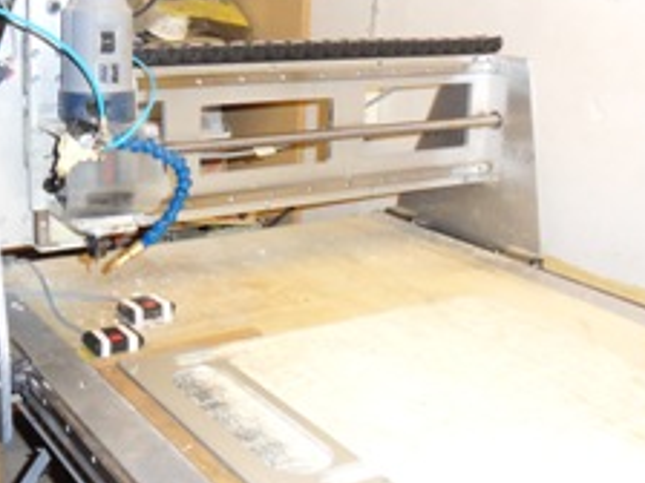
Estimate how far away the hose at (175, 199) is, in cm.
94.2
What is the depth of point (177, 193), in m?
0.919
